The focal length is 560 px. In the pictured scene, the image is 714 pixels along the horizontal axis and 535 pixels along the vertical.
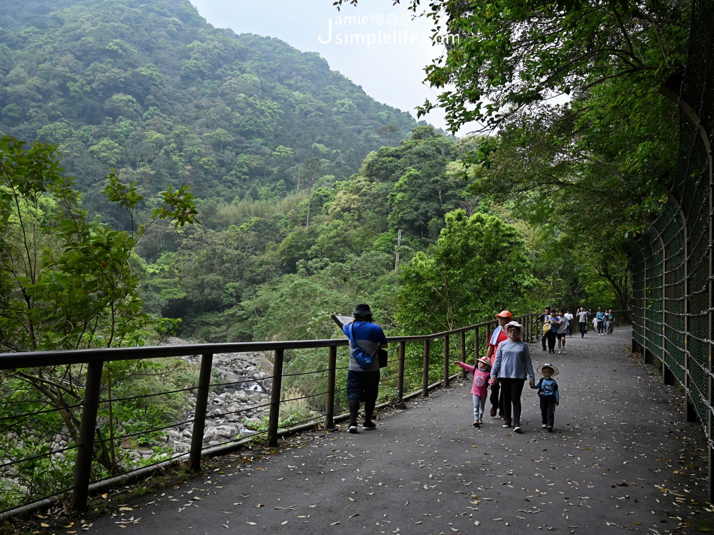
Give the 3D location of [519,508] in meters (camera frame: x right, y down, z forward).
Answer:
(1.28, 1.90, 4.38)

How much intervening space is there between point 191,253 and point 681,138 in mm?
57895

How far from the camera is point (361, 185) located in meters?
61.0

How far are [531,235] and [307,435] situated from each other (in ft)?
106

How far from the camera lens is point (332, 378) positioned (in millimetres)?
7048

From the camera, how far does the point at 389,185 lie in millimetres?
57031

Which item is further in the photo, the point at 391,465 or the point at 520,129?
the point at 520,129

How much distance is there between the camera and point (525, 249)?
23913 mm

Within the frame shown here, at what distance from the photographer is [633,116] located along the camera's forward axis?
7781 mm

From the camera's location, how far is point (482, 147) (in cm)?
799

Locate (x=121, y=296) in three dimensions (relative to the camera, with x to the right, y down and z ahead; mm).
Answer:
(-2215, 275, 5312)

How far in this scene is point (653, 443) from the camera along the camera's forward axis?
265 inches

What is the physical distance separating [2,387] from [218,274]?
53.6 meters

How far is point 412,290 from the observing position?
23498 mm

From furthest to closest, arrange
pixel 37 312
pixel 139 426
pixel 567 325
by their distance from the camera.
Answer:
pixel 567 325
pixel 139 426
pixel 37 312

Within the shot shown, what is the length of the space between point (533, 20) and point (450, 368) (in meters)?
10.1

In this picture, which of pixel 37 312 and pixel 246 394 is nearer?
pixel 37 312

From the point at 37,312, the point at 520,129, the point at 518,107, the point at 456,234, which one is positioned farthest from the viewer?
the point at 456,234

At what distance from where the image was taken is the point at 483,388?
8022 millimetres

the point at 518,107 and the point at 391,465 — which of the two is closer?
the point at 391,465

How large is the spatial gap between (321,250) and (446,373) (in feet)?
141

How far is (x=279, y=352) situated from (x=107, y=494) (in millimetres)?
2204

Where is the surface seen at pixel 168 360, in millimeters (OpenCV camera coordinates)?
(-6619, 3273, 19818)
